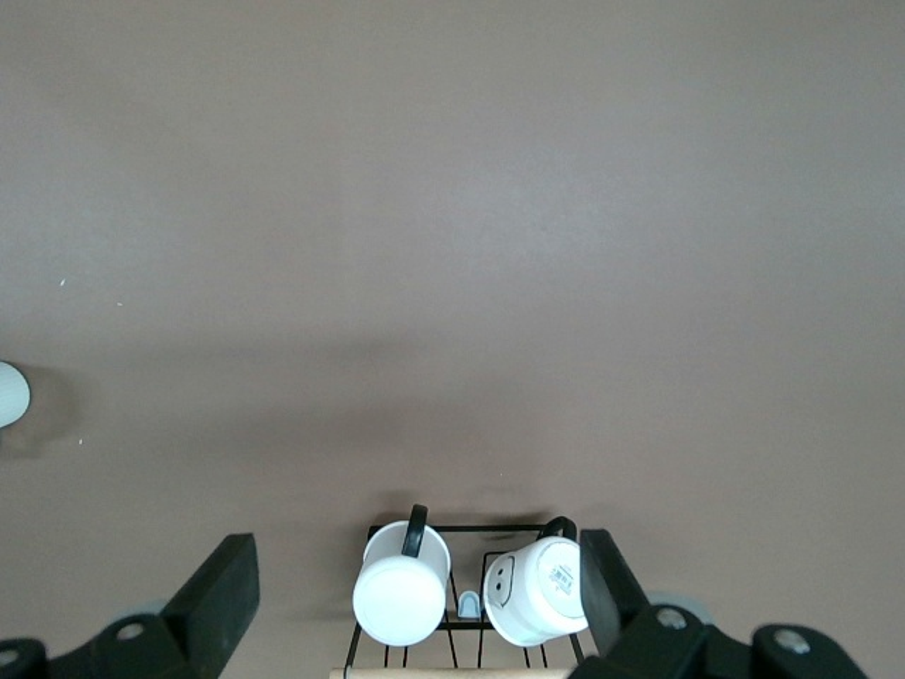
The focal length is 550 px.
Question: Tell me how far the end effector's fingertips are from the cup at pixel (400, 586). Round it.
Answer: 0.38 m.

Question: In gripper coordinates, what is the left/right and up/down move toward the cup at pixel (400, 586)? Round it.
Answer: Left: 0.04 m, then down: 0.20 m.

